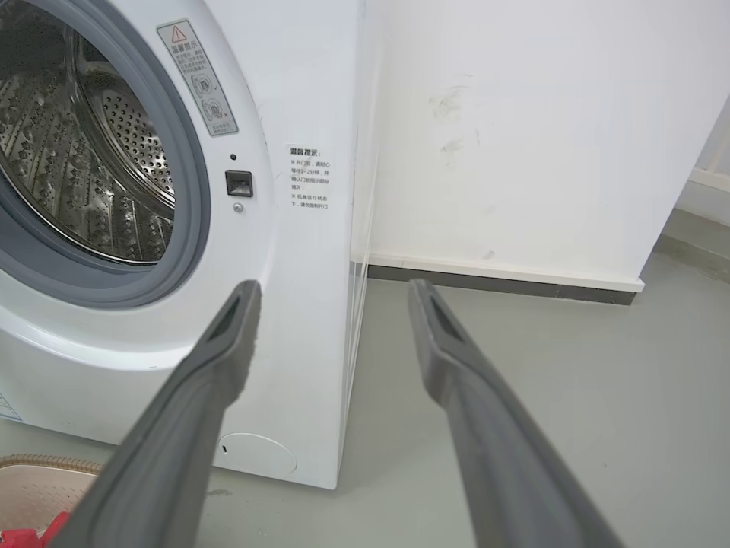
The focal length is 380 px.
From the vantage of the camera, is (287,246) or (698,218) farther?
(698,218)

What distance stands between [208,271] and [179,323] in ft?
0.311

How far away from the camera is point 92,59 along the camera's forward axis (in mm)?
614

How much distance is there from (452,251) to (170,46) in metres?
0.813

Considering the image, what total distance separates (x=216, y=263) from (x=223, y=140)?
12.5 centimetres

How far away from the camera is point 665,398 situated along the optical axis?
76.2 cm

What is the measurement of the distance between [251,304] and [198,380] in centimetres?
2.7

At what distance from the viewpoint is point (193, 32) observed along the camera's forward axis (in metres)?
0.246

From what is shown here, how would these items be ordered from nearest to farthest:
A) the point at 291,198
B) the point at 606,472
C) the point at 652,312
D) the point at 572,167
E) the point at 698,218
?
the point at 291,198 < the point at 606,472 < the point at 572,167 < the point at 652,312 < the point at 698,218

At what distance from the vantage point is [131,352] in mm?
440

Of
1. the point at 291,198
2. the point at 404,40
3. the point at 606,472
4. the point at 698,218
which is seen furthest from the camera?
the point at 698,218

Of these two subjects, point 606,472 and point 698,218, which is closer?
point 606,472

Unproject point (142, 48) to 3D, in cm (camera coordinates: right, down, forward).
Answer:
(-16.4, -16.7, 25.5)

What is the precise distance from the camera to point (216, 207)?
32.4 cm

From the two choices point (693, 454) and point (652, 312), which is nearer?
point (693, 454)

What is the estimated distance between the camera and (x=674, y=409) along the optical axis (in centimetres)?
74.3

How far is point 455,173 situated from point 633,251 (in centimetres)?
45.8

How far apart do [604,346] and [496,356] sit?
0.256 meters

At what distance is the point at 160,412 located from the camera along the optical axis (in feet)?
0.216

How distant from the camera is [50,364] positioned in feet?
1.481

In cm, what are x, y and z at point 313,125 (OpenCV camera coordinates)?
(-3.6, -10.4, 25.7)

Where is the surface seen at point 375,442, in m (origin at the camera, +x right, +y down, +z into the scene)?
(0.017, 0.289, 0.644)

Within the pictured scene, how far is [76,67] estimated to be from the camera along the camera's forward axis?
0.620m
